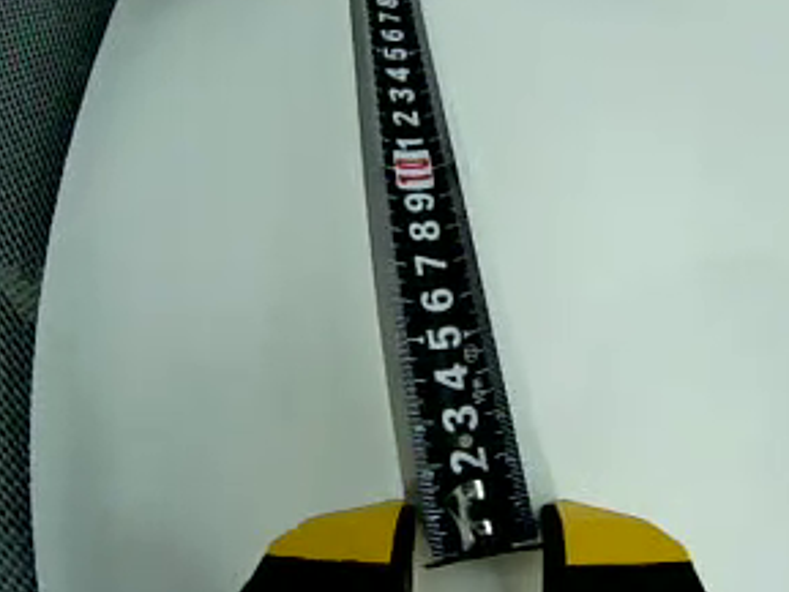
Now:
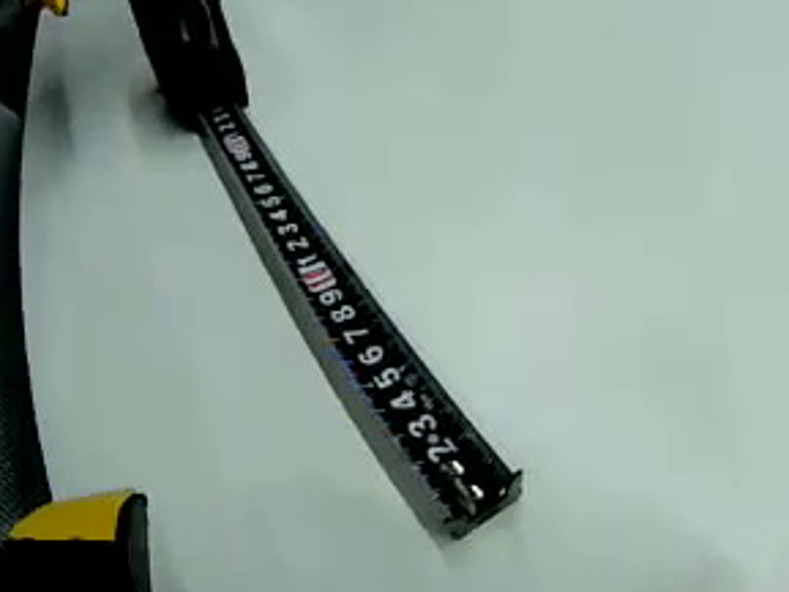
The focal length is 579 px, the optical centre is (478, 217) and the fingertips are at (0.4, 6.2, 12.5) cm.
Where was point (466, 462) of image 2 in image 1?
[491, 488]
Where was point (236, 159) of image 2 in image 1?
out of view
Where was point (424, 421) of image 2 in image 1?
[465, 414]
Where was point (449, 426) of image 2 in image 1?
[490, 436]
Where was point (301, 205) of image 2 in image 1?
[429, 71]
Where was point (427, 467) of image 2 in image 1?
[442, 476]
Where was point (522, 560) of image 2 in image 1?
out of view
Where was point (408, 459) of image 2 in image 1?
[423, 456]
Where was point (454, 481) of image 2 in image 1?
[463, 510]
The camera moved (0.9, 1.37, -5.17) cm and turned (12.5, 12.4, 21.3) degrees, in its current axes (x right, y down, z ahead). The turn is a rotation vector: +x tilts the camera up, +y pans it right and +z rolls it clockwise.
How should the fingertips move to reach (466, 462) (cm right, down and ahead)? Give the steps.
Same point in image 1: (491, 488)
Lens distortion: large, but it has little effect on this depth
Without the rotation = (491, 488) rotated by (-12.5, -12.4, -21.3) degrees = (498, 656)
Parallax in y = 656 - 462 = 194 px
Pixels from centre = 656 - 217 = 439 px
Depth = (focal length * move down - pixels from centre * move ahead) / parallax = (579 * 1.37 - 439 * (-5.17)) / 194 = (793.23 - (-2269.63)) / 194 = 3062.86 / 194 = 15.8 cm
Right of the camera: about -0.4 cm
Down from the camera: about 7.1 cm
From the fingertips = (right, down, depth) - fingertips = (-0.4, 7.1, 15.8) - (0.4, 6.2, 12.5) = (-0.8, 0.9, 3.3) cm
If I closed now, would that point be between the fingertips? no
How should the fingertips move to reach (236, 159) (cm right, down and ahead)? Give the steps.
Same point in image 1: out of view, so can't triangulate
Depth: about 25.6 cm
Right of the camera: about -11.4 cm
Down from the camera: about -2.8 cm
From the fingertips = (right, down, depth) - fingertips = (-11.4, -2.8, 25.6) - (0.4, 6.2, 12.5) = (-11.8, -9.0, 13.1) cm
If I closed now, would that point be between the fingertips? no
